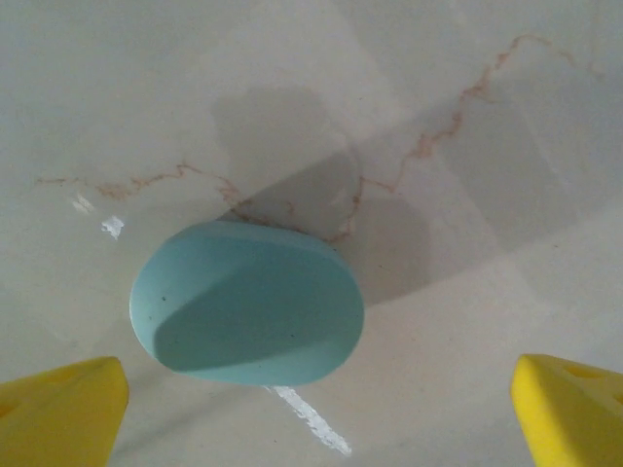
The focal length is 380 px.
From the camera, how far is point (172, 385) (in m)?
0.125

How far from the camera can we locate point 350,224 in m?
0.117

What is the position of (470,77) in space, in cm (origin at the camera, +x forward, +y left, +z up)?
(11.0, -4.6, 4.5)

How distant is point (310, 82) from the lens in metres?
0.106

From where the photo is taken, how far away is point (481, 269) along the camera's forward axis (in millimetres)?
126

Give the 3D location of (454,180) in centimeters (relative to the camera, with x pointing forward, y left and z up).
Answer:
(11.8, -4.4, 1.6)

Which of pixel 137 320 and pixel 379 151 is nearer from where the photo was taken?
pixel 137 320

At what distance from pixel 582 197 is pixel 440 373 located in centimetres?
7.6

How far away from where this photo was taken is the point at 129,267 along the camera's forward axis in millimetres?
114

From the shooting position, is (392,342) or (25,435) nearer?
(25,435)

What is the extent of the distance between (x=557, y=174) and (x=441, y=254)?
0.044 meters

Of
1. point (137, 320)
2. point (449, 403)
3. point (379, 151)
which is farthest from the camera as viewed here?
point (449, 403)

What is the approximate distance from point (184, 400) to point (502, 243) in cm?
11.7

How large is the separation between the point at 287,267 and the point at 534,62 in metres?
0.094

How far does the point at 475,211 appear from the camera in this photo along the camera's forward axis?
0.121 meters

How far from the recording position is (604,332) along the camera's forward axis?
0.138 meters

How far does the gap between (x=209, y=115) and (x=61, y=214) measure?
0.051 m

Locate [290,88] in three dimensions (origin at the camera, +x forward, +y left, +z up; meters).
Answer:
(0.106, 0.006, 0.040)

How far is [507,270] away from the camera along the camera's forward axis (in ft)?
0.418

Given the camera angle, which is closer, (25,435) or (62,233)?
(25,435)

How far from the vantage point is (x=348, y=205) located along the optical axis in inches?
4.56

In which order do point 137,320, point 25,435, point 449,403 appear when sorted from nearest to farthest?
1. point 25,435
2. point 137,320
3. point 449,403

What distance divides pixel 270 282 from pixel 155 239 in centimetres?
4.3
